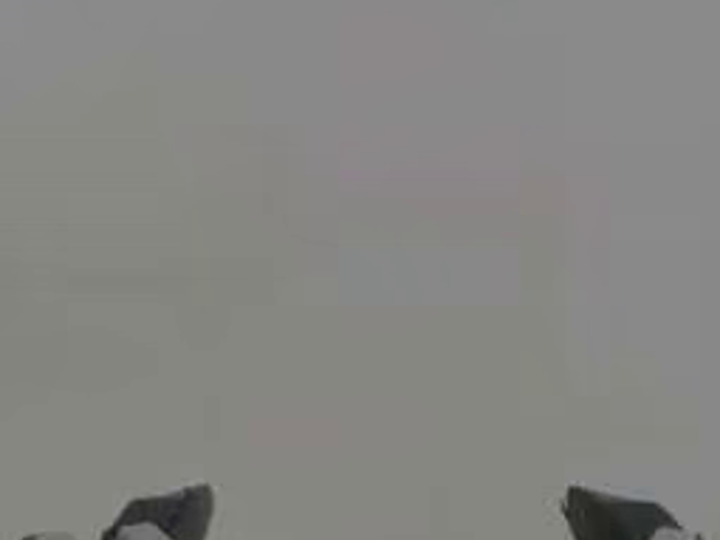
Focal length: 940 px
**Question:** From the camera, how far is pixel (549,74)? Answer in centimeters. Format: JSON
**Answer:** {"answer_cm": 40.7}

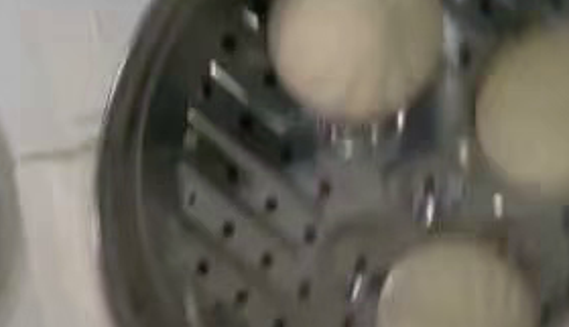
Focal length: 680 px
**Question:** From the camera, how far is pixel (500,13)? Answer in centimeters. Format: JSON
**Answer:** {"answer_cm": 31.9}

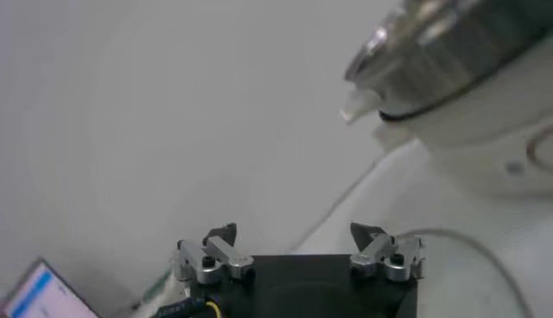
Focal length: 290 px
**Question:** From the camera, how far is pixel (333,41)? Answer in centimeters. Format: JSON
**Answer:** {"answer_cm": 61.5}

